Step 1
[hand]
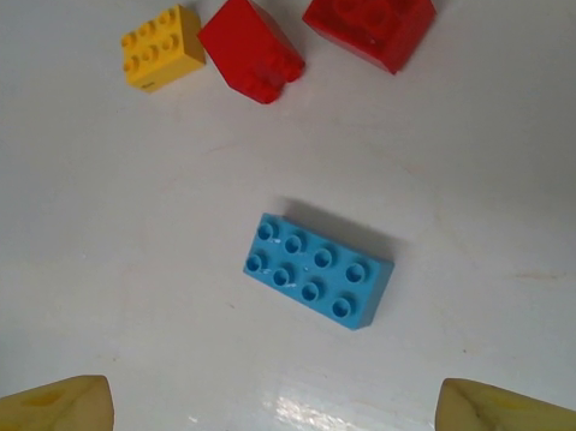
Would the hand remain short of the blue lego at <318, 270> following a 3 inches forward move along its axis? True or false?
true
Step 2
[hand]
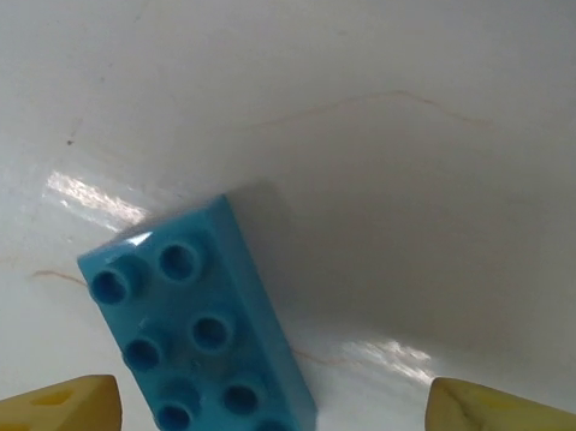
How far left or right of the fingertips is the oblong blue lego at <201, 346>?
For the oblong blue lego at <201, 346>: 0.6 inches left.
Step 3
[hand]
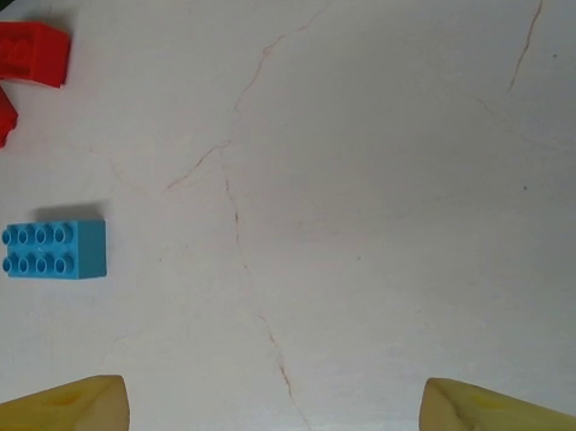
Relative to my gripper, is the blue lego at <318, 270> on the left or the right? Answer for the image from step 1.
Pretty sure it's right.
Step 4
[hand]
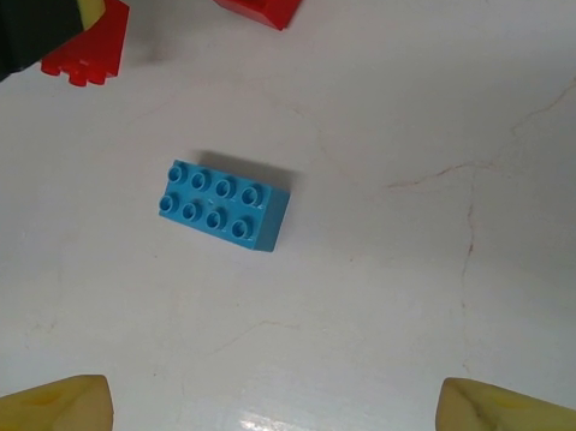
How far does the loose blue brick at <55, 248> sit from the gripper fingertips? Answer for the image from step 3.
The loose blue brick at <55, 248> is 7.9 inches away.
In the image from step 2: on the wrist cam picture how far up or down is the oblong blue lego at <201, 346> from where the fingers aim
Approximately 0.3 inches up.
